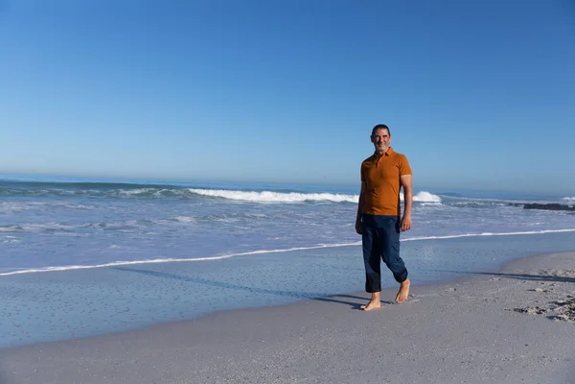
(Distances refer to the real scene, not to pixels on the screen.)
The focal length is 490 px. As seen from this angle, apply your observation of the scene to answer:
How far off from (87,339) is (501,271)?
5823 mm

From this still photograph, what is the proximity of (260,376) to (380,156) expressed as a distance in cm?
245

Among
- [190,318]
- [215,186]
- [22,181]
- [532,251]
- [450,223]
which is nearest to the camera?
[190,318]

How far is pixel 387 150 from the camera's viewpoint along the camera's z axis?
466cm

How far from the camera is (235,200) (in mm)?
29203

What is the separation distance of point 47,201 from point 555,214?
23.0m

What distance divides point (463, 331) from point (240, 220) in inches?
428

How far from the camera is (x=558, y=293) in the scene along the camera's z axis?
553 cm

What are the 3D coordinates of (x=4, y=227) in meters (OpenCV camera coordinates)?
(-6.17, 0.76, 10.66)

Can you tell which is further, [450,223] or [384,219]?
[450,223]

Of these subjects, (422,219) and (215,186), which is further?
(215,186)

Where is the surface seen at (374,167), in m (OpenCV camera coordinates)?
(0.83, -0.23, 4.70)

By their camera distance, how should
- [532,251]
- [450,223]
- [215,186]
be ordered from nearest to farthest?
1. [532,251]
2. [450,223]
3. [215,186]

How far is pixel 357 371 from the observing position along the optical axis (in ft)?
10.3

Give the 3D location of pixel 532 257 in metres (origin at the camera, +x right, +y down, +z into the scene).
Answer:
(4.34, 1.16, 8.66)

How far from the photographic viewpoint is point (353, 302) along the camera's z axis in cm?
514

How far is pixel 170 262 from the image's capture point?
744 cm

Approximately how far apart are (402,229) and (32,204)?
17.2 meters

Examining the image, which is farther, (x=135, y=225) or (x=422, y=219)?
(x=422, y=219)

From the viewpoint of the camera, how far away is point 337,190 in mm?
55625

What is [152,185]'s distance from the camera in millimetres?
38094

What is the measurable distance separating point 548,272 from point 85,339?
20.6ft

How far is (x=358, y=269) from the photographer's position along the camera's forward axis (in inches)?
283
